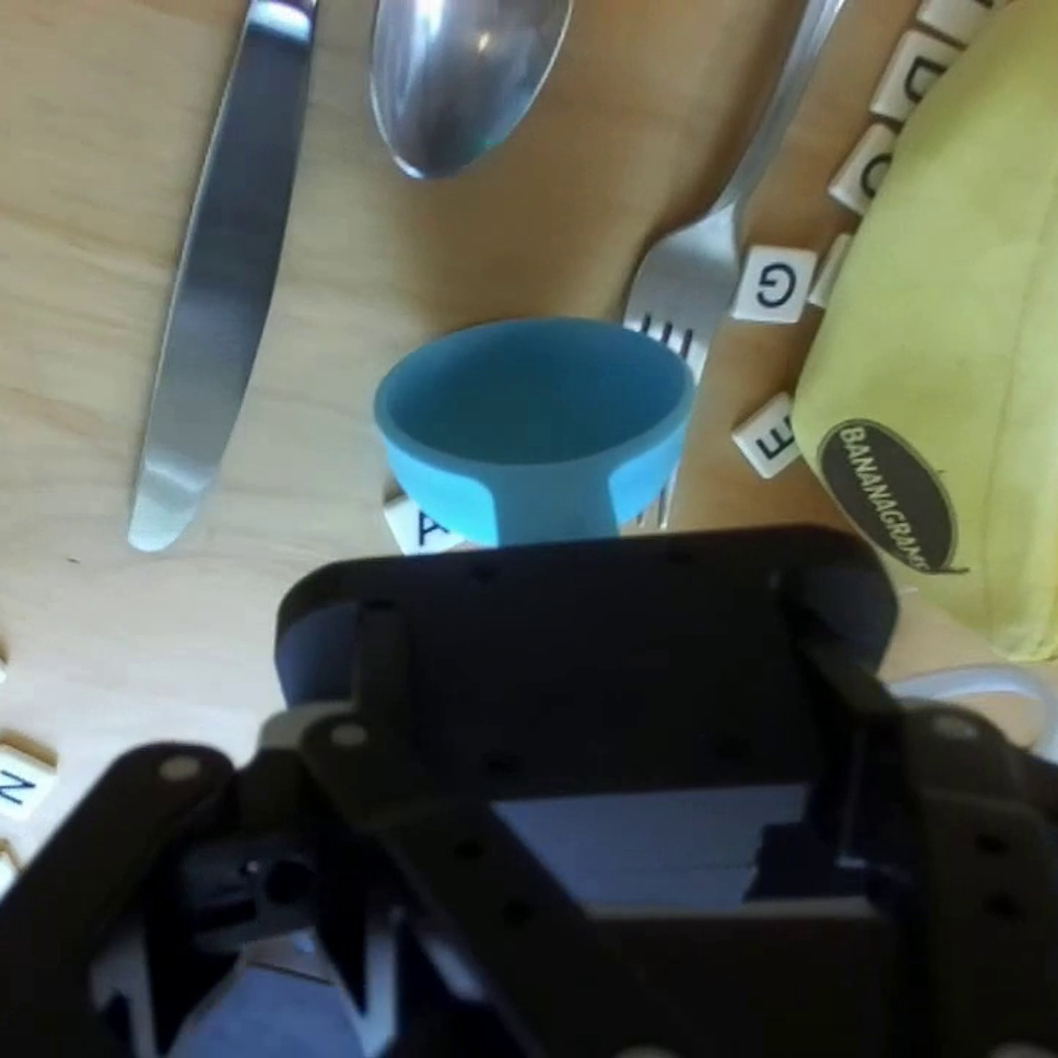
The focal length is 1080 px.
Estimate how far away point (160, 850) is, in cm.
10.2
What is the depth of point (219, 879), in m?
0.11
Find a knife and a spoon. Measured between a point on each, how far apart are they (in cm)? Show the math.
Knife: at (227, 294), depth ≈ 25.3 cm
Spoon: at (463, 81), depth ≈ 22.4 cm
Difference in the image plane ≈ 6.6 cm
Depth difference = 25.3 − 22.4 = 2.9 cm
Straight-line distance = √(difference in the image plane² + depth difference²) = √(6.6² + 2.9²) = 7.2 cm
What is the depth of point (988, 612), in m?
0.29
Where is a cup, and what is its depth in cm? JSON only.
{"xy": [532, 398], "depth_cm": 22.8}
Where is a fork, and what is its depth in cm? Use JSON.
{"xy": [688, 272], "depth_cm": 27.0}
